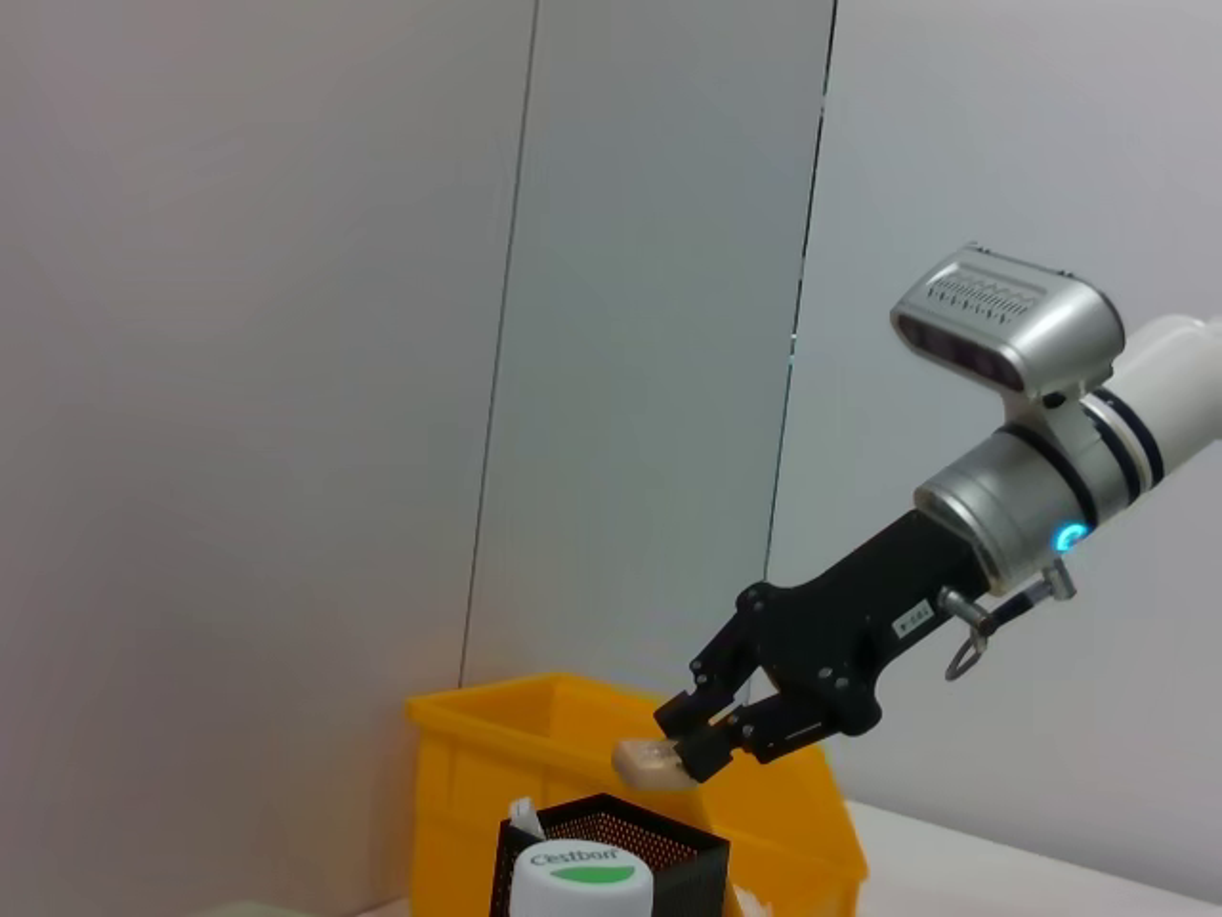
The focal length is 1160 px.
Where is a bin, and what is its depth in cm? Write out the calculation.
Pixel: (503, 744)
Opposite edges: (415, 795), (839, 795)
Size in the image = 839 - 415 = 424 px
True size ≈ 22.8 cm
Distance from the camera = focal length · true size / size in the image = 1160 · 22.8 / 424 = 62.4 cm
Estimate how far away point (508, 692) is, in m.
0.688
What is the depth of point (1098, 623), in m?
0.891
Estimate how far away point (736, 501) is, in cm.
95.7
